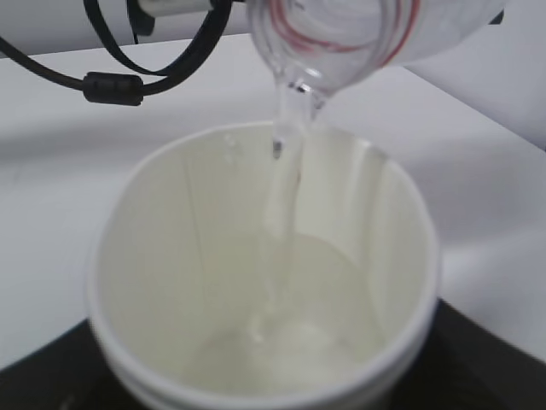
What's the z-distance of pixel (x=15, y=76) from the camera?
21.5 inches.

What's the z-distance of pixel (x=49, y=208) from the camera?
12.4 inches.

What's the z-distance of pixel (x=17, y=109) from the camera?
18.2 inches.

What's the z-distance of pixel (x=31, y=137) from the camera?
16.1 inches.

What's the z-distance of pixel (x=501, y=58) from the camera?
15.6 inches.

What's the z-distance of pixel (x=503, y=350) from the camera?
2.7 inches.

